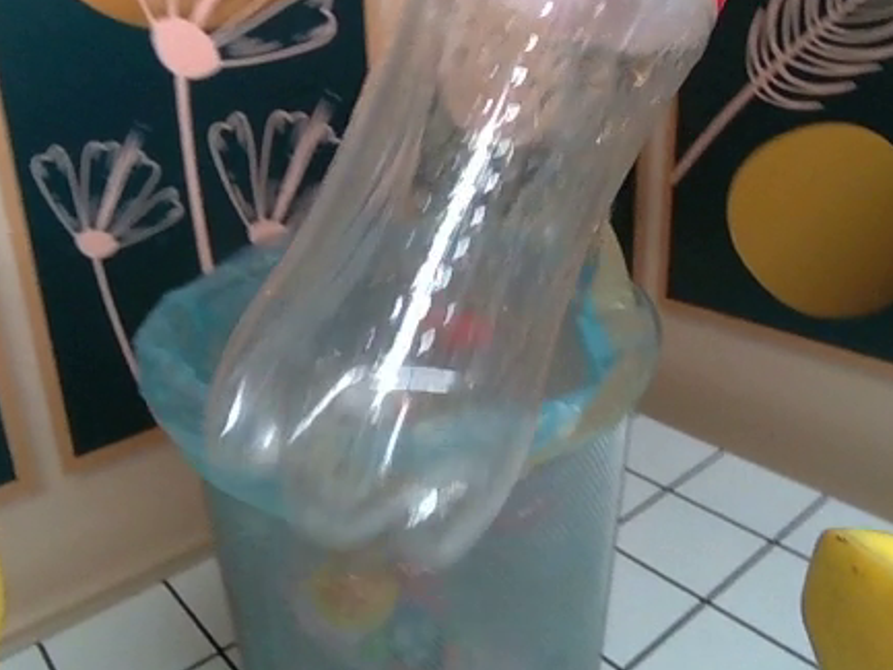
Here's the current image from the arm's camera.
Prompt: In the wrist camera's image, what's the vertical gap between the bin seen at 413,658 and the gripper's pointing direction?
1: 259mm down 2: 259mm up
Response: 1: 259mm down

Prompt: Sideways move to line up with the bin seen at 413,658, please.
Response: 8mm to the right

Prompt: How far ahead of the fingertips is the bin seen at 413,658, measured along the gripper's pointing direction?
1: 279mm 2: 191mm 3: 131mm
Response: 2: 191mm

